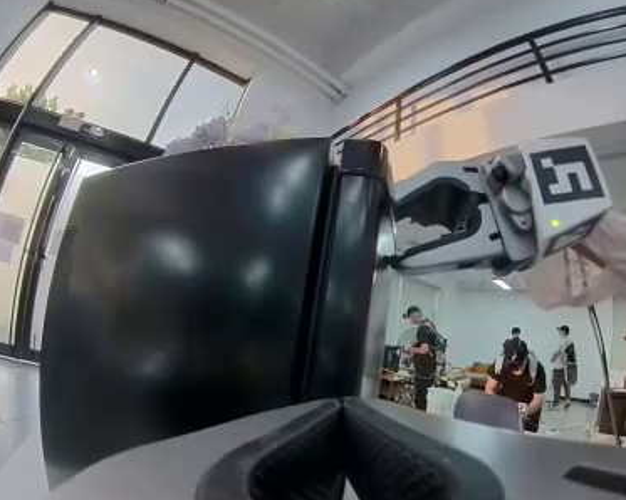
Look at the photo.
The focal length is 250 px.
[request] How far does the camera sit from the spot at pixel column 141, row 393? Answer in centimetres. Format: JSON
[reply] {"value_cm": 16.1}
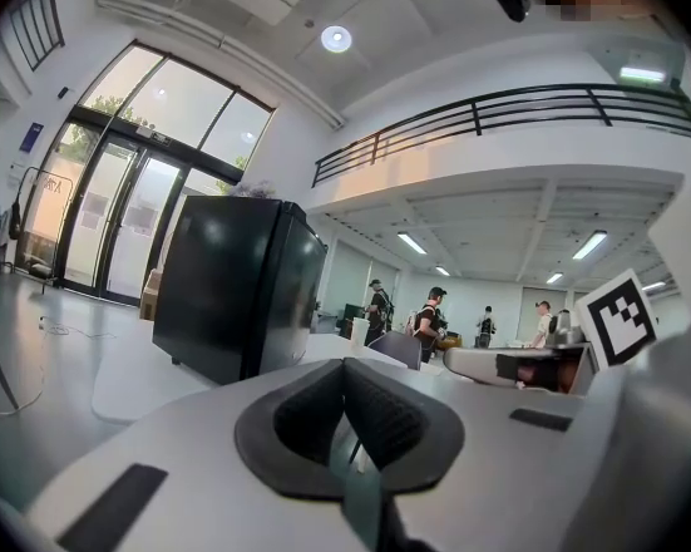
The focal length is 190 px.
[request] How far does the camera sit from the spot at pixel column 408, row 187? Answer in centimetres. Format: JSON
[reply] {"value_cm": 202.1}
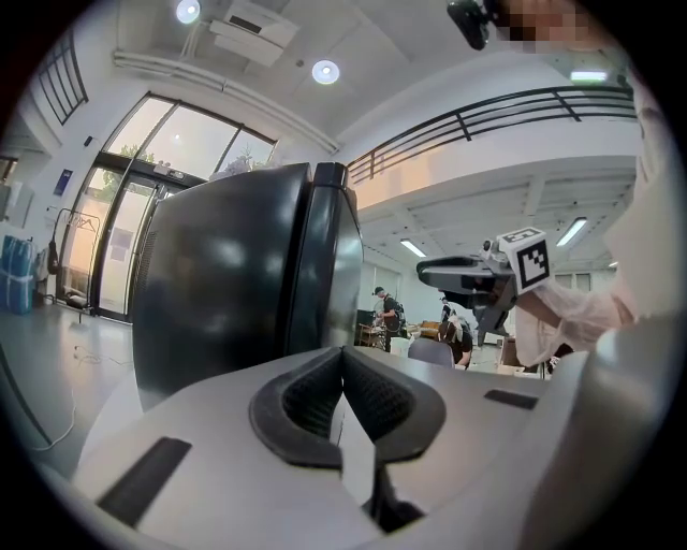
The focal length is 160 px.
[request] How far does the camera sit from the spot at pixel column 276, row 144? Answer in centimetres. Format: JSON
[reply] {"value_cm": 309.5}
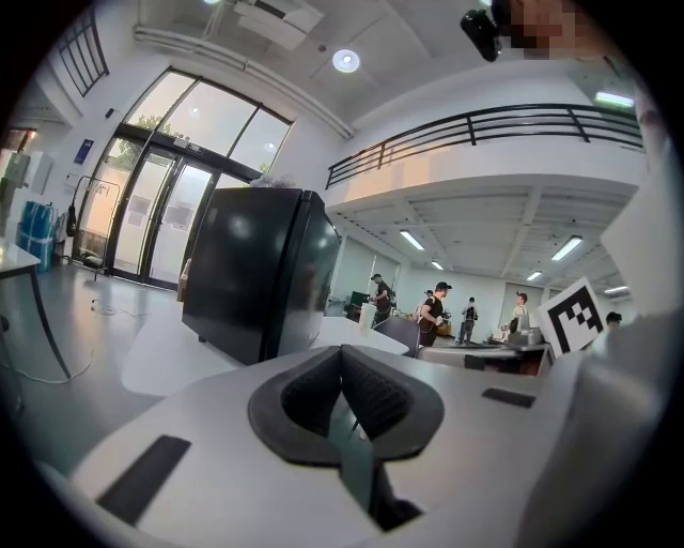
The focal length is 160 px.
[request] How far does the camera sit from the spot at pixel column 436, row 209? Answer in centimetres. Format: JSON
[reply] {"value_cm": 257.4}
